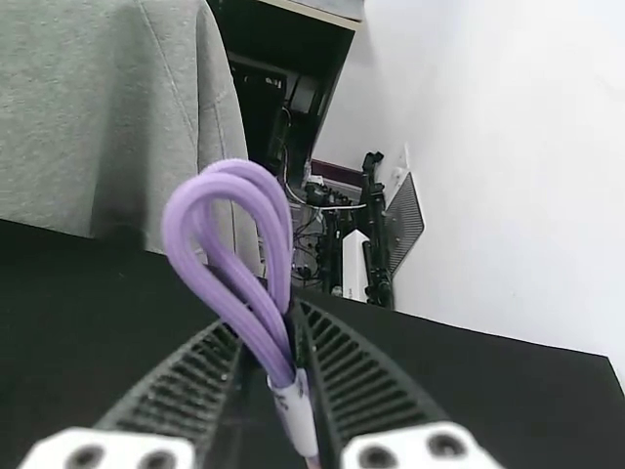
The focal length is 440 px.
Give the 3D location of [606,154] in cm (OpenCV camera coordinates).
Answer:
(46.4, -11.5, 68.3)

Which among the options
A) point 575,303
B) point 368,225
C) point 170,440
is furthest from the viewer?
point 368,225

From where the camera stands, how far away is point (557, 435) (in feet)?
1.532

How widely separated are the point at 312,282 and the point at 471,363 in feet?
3.357

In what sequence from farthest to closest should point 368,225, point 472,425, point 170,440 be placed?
point 368,225 → point 472,425 → point 170,440

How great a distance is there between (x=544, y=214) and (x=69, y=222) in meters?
0.754

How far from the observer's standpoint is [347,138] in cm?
190.8

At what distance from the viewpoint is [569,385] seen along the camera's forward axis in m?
0.521

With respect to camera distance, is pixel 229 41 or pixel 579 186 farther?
pixel 229 41

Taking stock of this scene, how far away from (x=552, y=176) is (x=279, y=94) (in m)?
1.118

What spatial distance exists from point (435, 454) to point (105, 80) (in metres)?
0.499

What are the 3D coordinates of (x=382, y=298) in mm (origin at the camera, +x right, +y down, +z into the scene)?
(220, 198, 1269)

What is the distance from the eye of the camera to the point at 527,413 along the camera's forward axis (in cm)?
47.7

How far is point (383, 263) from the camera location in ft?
4.396

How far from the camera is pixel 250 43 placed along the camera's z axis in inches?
67.37

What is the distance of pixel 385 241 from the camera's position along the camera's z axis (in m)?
1.433

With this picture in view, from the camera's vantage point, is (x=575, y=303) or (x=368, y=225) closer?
(x=575, y=303)

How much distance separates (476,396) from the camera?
1.563 ft

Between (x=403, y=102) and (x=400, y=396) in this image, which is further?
(x=403, y=102)

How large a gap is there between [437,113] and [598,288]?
82.4 cm

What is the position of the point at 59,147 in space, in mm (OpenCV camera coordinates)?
(-277, -92, 498)

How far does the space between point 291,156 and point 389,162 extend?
0.507 metres

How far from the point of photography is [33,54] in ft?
1.428
